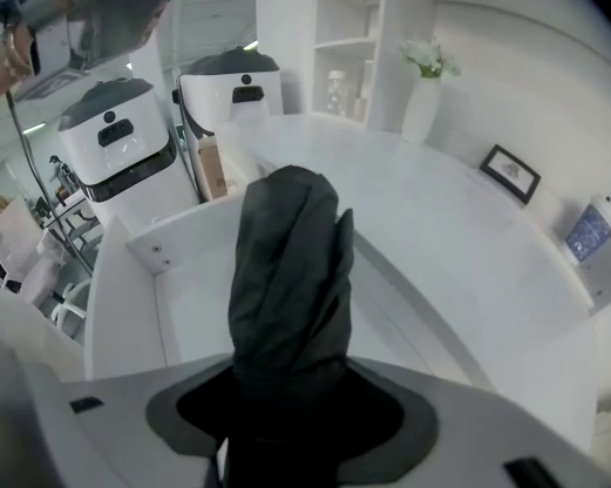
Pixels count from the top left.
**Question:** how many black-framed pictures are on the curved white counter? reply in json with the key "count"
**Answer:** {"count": 1}

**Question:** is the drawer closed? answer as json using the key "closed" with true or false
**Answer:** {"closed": false}

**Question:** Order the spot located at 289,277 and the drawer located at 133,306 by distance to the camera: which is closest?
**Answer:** The spot located at 289,277

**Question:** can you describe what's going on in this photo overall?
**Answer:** a gripper is holding a dark, folded fabric item in front of an open white drawer. a curved white counter runs along the right with a vase of pale flowers and a small framed picture on it. two white machines with dark tops stand in the back on the left, in a bright room.

